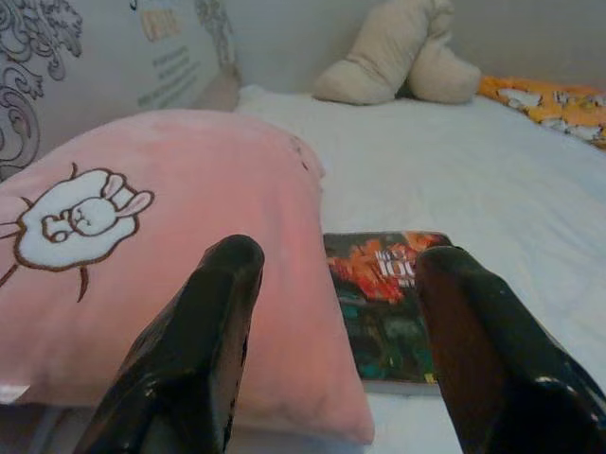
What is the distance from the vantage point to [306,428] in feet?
0.69

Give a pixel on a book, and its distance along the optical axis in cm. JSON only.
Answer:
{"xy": [392, 304], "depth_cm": 34.7}

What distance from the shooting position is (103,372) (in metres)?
0.19

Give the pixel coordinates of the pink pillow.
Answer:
[181, 273]

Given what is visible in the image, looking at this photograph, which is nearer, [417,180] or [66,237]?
[66,237]

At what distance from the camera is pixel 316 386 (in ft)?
0.69

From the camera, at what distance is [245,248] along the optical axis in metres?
0.10

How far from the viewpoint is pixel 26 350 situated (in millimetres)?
191

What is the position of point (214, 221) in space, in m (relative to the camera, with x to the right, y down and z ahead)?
(-0.058, -0.004, 0.247)

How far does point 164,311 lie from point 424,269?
63 mm

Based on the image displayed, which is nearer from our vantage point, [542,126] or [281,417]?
[281,417]

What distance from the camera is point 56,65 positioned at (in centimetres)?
35.9

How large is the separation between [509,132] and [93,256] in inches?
36.48

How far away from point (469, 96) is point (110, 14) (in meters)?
0.96

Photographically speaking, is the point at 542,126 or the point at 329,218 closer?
the point at 329,218

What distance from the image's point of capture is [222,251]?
9.5 centimetres

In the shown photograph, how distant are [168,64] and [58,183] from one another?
0.46 metres

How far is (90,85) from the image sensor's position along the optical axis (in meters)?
0.41

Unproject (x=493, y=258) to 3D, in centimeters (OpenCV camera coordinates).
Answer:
(21.5, 3.5, 43.9)
